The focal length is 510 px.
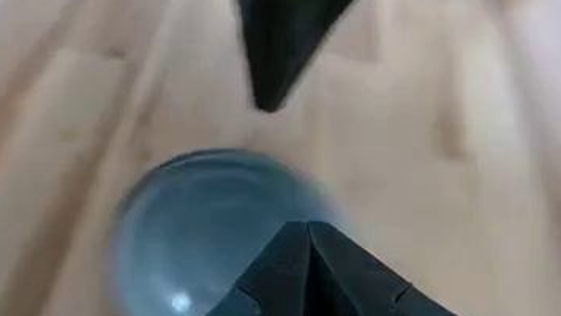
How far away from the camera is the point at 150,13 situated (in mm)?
298

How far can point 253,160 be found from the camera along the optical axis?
202 mm

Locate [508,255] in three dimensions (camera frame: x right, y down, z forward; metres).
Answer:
(0.107, 0.046, 0.245)

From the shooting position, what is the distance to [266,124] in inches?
10.38

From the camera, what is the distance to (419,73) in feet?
1.04

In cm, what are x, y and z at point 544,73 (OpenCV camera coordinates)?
(17.6, -5.7, 34.6)

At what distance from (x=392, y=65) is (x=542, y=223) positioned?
0.12 metres

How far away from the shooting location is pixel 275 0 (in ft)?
0.63

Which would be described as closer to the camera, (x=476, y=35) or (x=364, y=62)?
(x=364, y=62)

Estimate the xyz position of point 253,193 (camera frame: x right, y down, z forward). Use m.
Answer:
(-0.011, 0.014, 0.200)

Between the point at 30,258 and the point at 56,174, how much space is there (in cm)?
4.0

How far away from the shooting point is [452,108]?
0.30 m

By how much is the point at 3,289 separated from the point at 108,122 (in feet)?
0.29

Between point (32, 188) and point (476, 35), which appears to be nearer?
point (32, 188)

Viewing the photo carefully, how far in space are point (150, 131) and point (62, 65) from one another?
62mm

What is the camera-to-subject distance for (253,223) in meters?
0.20

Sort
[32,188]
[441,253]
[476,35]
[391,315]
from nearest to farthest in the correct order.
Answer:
1. [391,315]
2. [32,188]
3. [441,253]
4. [476,35]

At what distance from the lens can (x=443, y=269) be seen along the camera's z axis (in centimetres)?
23.2

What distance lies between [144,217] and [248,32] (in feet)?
0.27

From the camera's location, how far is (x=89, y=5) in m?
0.29

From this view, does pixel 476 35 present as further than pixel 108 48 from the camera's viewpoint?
Yes

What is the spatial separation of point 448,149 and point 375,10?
12.1 cm

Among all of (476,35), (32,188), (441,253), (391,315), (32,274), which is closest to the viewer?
(391,315)
